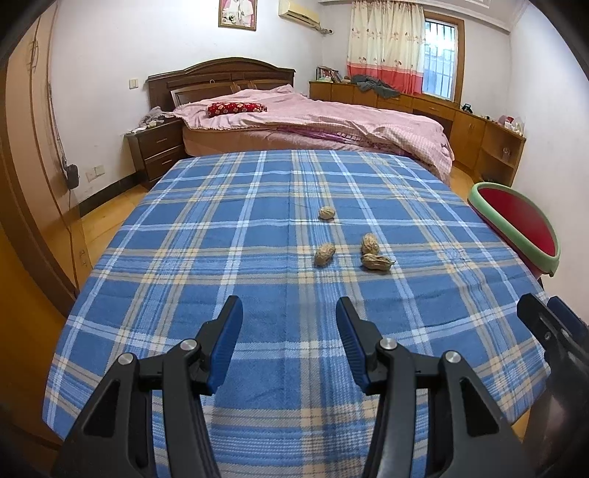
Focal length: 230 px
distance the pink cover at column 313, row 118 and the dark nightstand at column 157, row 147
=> 122.8 cm
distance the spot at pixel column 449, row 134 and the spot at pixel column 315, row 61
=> 241.9 cm
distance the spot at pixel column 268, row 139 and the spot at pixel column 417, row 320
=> 116.8 cm
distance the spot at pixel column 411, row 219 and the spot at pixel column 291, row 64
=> 343.1 cm
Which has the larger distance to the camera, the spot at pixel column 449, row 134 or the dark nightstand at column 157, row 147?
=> the spot at pixel column 449, row 134
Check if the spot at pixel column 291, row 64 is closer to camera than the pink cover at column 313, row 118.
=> no
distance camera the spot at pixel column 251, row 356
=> 13.6 cm
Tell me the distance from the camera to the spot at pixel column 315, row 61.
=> 285.7 cm
